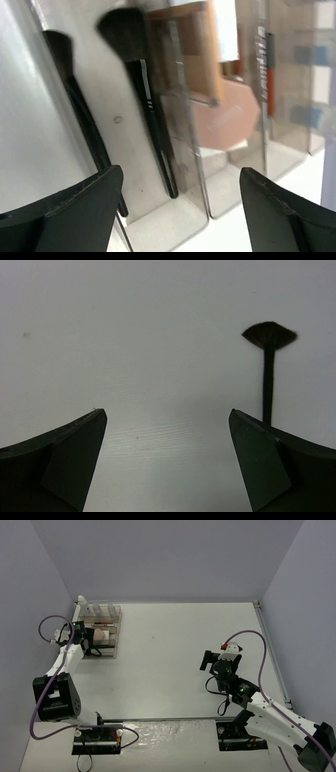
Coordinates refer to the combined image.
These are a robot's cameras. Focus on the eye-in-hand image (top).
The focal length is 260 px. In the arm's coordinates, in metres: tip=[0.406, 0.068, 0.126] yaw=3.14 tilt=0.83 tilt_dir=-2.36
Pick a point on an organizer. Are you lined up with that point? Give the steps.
Organizer: at (157, 239)
Spot straight below the gripper: (114, 131)
Error right in the picture ≈ 0.016 m
Error up in the picture ≈ -0.100 m
Picture right, in the arm's axes = (cos(yaw), sin(yaw)) = (cos(3.14), sin(3.14)) = (-1.000, 0.002)
Picture up, in the arm's axes = (-sin(yaw), cos(yaw)) = (-0.002, -1.000)
Move = error right · picture right + error up · picture up = 0.016 · (-1.000, 0.002) + (-0.100) · (-0.002, -1.000) = (-0.016, 0.100) m
New position = tip + move = (0.406, 0.068) + (-0.016, 0.100) = (0.390, 0.168) m
Length of the move = √((-0.016)² + 0.100²) = 0.101 m
Lined up (within 0.02 m)? 0.101 ≥ 0.02, so no
